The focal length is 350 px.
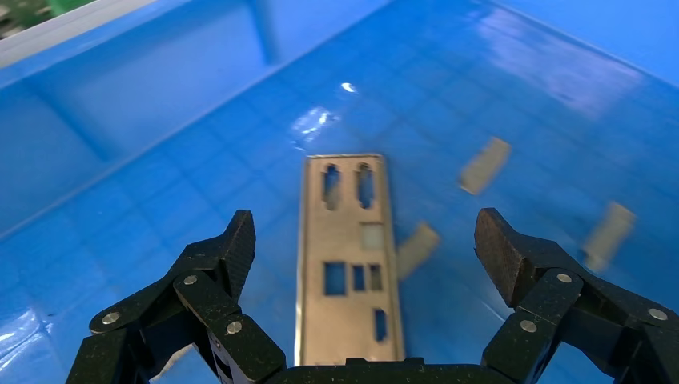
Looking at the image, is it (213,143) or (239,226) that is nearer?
(239,226)

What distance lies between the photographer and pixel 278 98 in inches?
12.70

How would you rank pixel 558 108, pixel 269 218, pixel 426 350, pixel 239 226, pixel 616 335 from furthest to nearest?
pixel 558 108, pixel 269 218, pixel 426 350, pixel 239 226, pixel 616 335

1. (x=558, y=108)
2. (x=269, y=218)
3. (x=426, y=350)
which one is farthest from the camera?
(x=558, y=108)

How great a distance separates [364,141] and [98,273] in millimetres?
224

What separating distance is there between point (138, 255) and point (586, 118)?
0.38 metres

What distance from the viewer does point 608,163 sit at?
0.28 m

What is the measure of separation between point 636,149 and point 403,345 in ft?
0.82

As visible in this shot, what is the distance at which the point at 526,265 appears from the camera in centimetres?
11.9

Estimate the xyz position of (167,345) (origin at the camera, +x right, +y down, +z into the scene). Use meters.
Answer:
(-0.051, 0.044, 0.102)

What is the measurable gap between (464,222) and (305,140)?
144 millimetres

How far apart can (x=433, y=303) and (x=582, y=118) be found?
21.4 centimetres

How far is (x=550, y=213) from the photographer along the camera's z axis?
0.845 ft

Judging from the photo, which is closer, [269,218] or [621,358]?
[621,358]

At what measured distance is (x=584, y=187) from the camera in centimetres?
26.7

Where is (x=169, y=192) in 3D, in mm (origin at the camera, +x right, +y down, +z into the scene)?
(-137, -3, 278)

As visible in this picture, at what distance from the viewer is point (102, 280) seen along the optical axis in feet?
0.80

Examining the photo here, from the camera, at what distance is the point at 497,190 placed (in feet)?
0.88

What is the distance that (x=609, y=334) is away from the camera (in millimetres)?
95

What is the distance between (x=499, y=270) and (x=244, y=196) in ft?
0.64

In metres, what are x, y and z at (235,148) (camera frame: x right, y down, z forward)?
(-0.090, -0.041, 0.297)

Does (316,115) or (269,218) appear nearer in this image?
(269,218)

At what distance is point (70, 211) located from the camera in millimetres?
273
